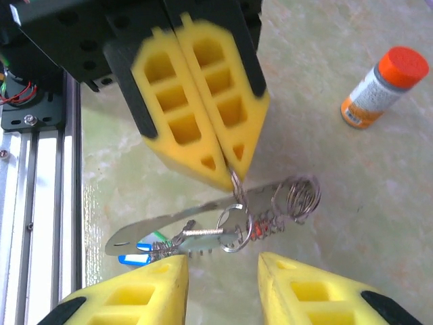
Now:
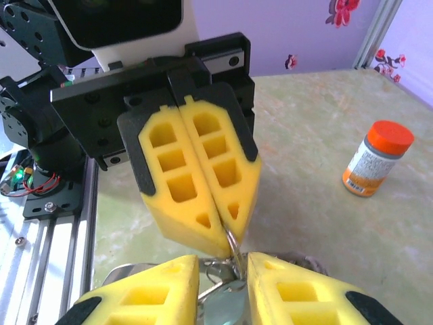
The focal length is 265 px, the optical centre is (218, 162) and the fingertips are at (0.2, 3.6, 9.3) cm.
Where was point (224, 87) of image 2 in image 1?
[229, 1]
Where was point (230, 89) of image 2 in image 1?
[235, 2]
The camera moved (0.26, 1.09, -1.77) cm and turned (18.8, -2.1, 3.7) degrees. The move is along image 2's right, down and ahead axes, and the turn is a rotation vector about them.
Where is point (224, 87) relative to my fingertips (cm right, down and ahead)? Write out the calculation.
Same point in image 1: (229, 1)
Lens distortion: small
With the camera's turn undone = (229, 1) rotated by (-18.8, 2.1, -3.7) degrees = (230, 103)
Parallax in y = 103 - 87 = 16 px
Pixels from centre = 103 - 162 = -59 px
Depth = (focal length * move down - pixels from centre * move ahead) / parallax = (265 * 1.09 - (-59) * (-1.77)) / 16 = (288.85 - 104.43) / 16 = 184.42 / 16 = 11.5 cm
Right of the camera = (x - centre x) * depth / focal length = (224 - 218) * 11.5 / 265 = 0.3 cm
Down from the camera = (y - centre y) * depth / focal length = (87 - 162) * 11.5 / 265 = -3.3 cm
Offset = (right, down, depth) - fingertips = (0.3, -3.3, 11.5) - (0.2, 3.6, 9.3) = (0.1, -6.9, 2.2) cm
Between the fingers? no
